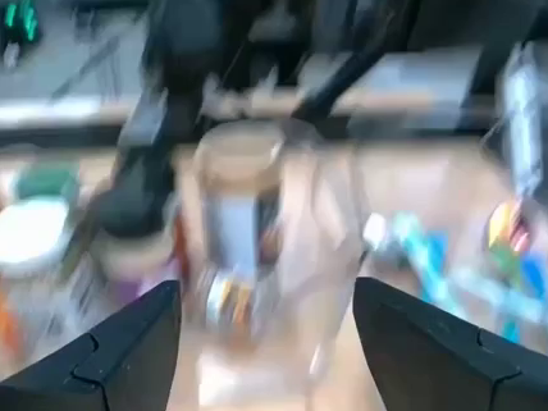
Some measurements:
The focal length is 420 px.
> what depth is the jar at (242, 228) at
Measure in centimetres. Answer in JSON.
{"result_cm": 28.3}
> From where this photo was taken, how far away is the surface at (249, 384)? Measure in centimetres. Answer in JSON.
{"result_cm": 26.2}
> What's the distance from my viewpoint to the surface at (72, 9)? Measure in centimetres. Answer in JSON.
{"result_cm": 84.5}
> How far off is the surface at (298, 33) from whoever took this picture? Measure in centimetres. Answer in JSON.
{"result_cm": 74.6}
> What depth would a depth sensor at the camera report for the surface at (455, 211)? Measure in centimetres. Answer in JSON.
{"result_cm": 42.0}
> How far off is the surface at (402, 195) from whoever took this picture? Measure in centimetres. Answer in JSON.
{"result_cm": 44.4}
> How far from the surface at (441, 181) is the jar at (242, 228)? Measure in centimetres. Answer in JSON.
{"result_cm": 27.1}
